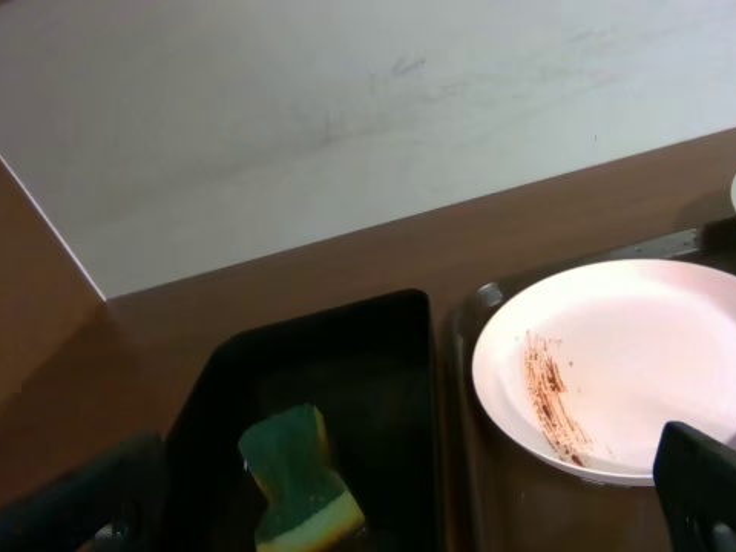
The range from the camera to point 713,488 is 7.3cm.
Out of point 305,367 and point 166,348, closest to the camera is point 305,367.
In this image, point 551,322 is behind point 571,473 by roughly 10.3cm.
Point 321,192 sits 64.0cm from the camera.
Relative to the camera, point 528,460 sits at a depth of 27.4cm.
